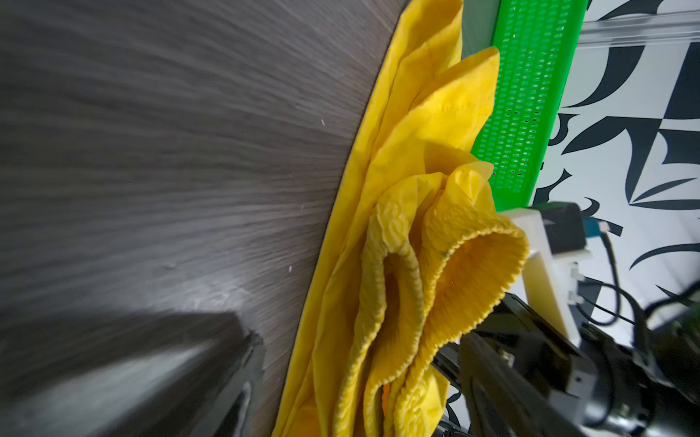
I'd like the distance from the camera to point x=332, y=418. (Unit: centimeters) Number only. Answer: 11.4
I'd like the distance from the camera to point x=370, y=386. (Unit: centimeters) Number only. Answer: 11.9
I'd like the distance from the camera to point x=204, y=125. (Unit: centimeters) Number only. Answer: 6.7
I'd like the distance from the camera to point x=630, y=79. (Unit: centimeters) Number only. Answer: 50.1
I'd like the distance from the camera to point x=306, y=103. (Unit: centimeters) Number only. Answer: 9.5
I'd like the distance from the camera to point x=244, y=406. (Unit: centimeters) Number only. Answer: 8.1
